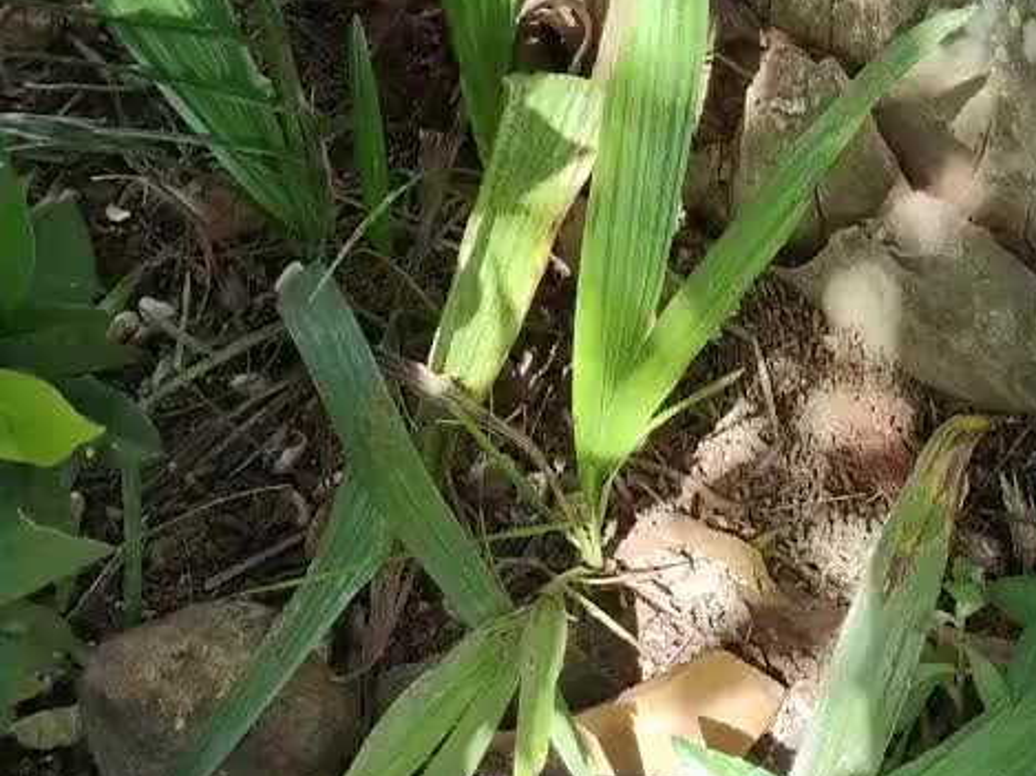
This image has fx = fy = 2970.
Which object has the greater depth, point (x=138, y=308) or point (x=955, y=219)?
point (x=138, y=308)
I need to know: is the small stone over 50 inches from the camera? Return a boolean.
False
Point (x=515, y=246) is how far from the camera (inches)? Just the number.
34.2
